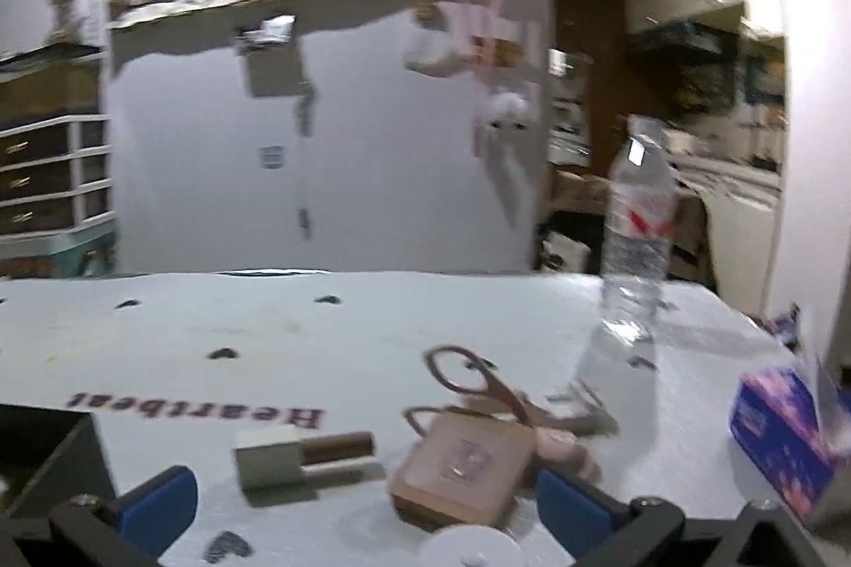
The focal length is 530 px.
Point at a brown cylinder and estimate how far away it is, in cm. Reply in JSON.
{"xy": [338, 447], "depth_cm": 30.8}
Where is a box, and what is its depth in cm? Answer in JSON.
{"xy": [775, 425], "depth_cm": 26.6}
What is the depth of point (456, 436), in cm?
30.1
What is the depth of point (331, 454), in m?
0.31
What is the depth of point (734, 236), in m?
1.80
